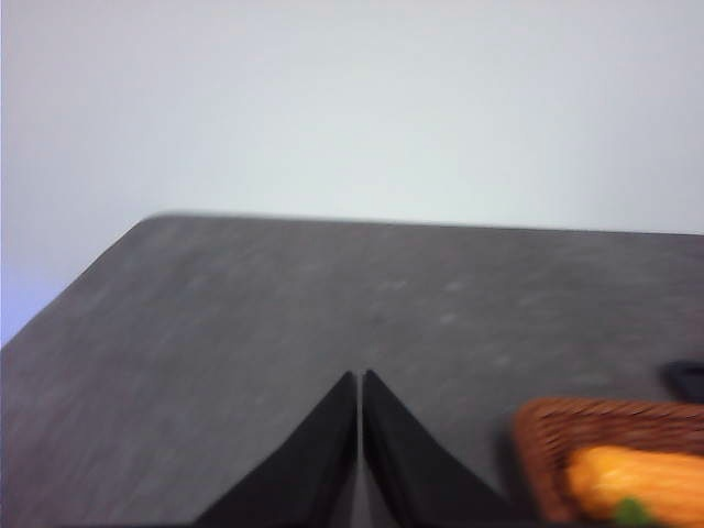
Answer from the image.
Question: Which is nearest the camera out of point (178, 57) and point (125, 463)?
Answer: Point (125, 463).

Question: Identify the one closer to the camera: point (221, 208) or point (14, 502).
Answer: Point (14, 502).

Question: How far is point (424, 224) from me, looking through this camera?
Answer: Around 78.6 centimetres.

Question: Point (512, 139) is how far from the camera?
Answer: Around 73.4 centimetres.

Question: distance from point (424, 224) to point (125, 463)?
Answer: Around 54.2 centimetres.

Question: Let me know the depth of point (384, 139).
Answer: Around 73.5 centimetres.

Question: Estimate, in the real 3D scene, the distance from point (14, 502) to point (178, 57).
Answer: Around 56.4 centimetres.

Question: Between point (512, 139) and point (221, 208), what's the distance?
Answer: Around 45.0 centimetres.

